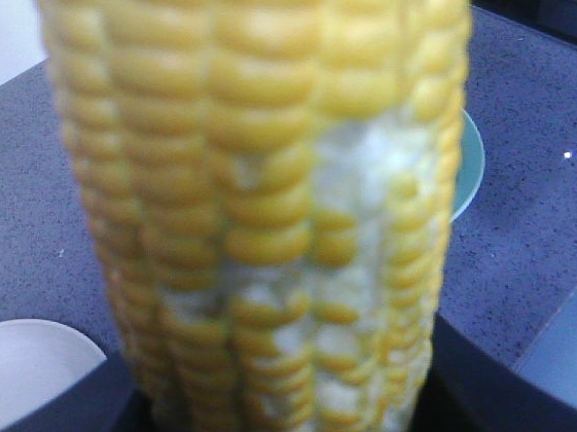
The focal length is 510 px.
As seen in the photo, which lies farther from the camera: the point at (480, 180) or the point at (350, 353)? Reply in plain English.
I think the point at (480, 180).
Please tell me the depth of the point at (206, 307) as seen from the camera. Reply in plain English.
Its depth is about 6.7 cm.
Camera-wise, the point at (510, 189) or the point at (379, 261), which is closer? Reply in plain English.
The point at (379, 261) is closer.
